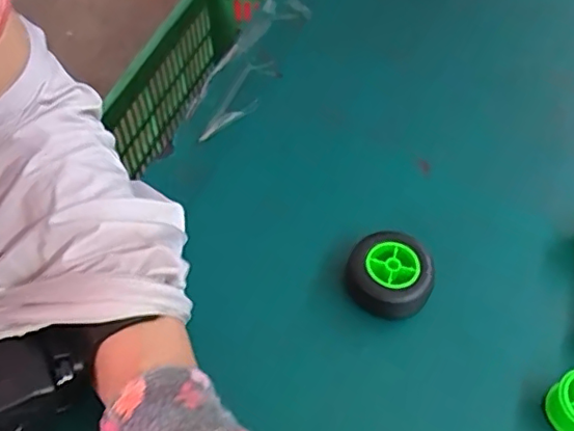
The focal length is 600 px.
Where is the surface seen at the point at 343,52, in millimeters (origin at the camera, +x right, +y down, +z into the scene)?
(51, -148, 540)

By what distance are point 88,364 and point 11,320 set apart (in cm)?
4.1

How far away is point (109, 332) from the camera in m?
0.265

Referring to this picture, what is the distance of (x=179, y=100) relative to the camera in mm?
1058

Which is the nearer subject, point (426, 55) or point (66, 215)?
point (66, 215)

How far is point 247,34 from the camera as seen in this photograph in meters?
0.499

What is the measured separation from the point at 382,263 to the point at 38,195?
190mm

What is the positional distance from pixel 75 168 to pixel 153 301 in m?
0.098

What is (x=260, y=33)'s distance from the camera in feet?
1.631

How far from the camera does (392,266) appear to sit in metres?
0.342

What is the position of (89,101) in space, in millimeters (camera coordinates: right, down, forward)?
(-117, -68, 361)

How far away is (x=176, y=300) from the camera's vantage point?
283 millimetres

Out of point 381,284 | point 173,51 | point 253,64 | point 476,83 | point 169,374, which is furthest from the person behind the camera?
point 173,51

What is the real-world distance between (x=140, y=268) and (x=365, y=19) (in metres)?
0.376

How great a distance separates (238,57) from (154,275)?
10.21 inches

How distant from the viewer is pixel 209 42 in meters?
1.142

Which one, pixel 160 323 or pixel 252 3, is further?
pixel 252 3

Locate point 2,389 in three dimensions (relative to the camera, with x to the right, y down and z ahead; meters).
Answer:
(-0.119, 0.073, 0.254)

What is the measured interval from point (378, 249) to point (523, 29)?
316 mm

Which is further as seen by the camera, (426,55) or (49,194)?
(426,55)

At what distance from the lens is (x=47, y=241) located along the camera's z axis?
29.8cm

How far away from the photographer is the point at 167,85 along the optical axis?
1032 mm

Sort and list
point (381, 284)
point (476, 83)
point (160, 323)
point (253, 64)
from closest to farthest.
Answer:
point (160, 323), point (381, 284), point (253, 64), point (476, 83)
